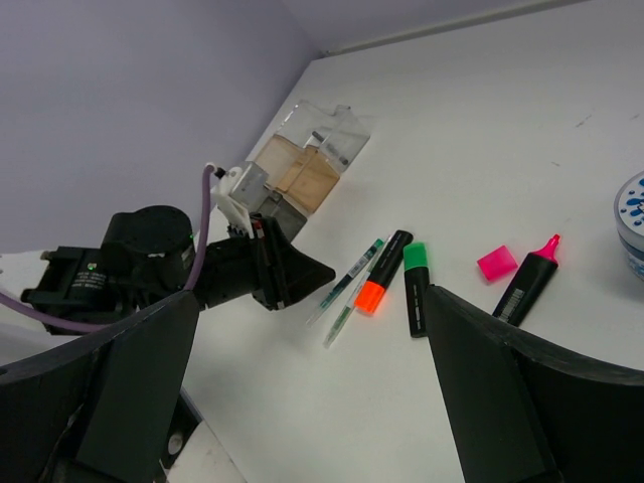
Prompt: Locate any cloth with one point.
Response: I can't tell, because I don't see any cloth.

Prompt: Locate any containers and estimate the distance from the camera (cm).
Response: (302, 166), 58.4 cm

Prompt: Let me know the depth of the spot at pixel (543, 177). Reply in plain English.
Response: Approximately 39.6 cm.

